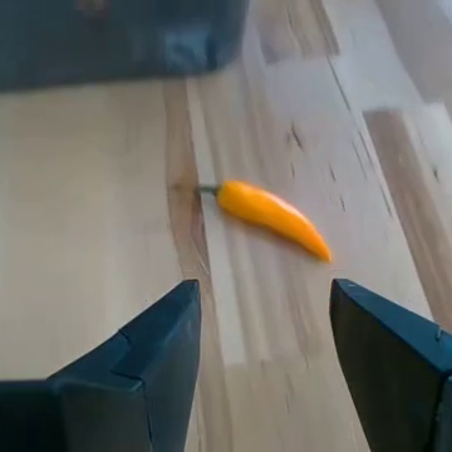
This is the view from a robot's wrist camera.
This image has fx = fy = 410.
How far apart are the jaw tips and the pepper?
~7.1 centimeters.

